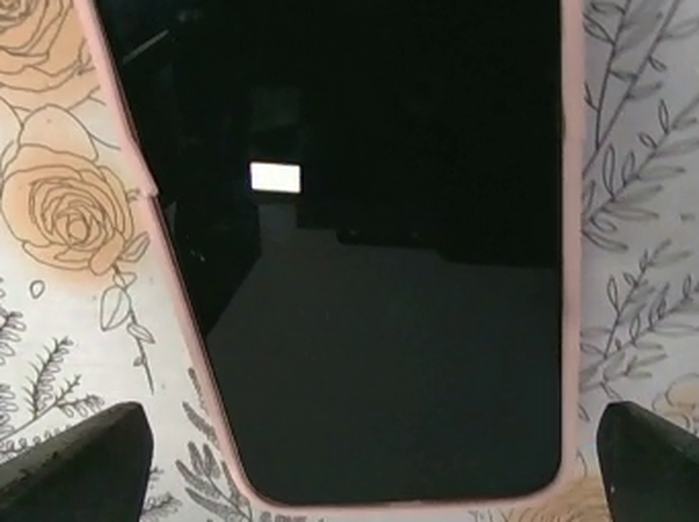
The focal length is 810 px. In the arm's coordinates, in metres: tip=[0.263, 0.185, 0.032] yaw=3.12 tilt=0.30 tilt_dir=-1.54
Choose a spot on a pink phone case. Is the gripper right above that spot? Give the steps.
Pink phone case: pixel (577, 121)
Spot straight below the gripper: (369, 370)
Gap right in the picture ≈ 0.036 m
Gap up in the picture ≈ 0.051 m
Picture right, in the arm's axes = (cos(yaw), sin(yaw)) = (cos(3.12), sin(3.12)) = (-1.000, 0.022)
Picture up, in the arm's axes = (-sin(yaw), cos(yaw)) = (-0.022, -1.000)
Move = gap right * picture right + gap up * picture up = 0.036 * (-1.000, 0.022) + 0.051 * (-0.022, -1.000) = (-0.037, -0.050) m
Target = tip + move = (0.263, 0.185) + (-0.037, -0.050) = (0.226, 0.135) m
Length of the move = sqrt((-0.037)^2 + (-0.050)^2) = 0.062 m
Lined up (within 0.02 m)? 0.062 >= 0.02, so no
